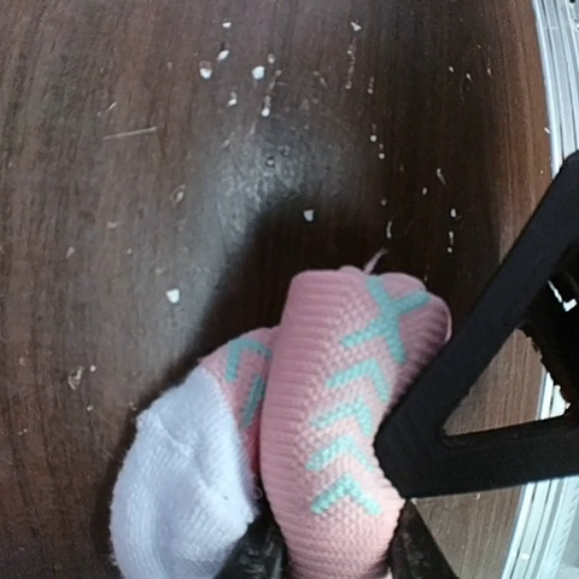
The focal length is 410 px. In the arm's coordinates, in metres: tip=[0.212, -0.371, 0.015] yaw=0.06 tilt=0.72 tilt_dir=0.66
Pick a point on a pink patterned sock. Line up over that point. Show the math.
Pink patterned sock: at (360, 334)
Going straight down, the gripper lands at: (300, 486)
Error right in the picture ~ -0.002 m
Error up in the picture ~ 0.046 m
Picture right, in the arm's axes = (cos(yaw), sin(yaw)) = (cos(0.06), sin(0.06)) = (0.998, 0.060)
Picture up, in the arm's axes = (-sin(yaw), cos(yaw)) = (-0.060, 0.998)
Move = error right * picture right + error up * picture up = -0.002 * (0.998, 0.060) + 0.046 * (-0.060, 0.998) = (-0.005, 0.046) m
New position = tip + move = (0.212, -0.371) + (-0.005, 0.046) = (0.207, -0.325) m
Distance to move = sqrt((-0.005)**2 + 0.046**2) = 0.046 m
Lined up already (within 0.02 m)? 0.046 >= 0.02, so no
